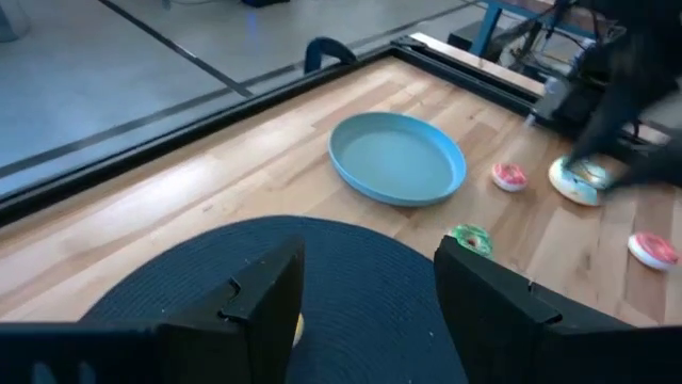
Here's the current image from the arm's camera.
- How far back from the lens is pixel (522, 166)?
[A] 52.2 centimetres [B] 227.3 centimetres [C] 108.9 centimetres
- A
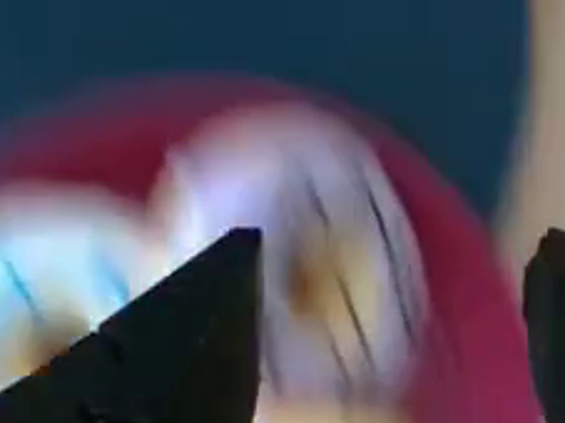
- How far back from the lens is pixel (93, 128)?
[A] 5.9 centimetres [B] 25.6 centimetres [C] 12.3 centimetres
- B
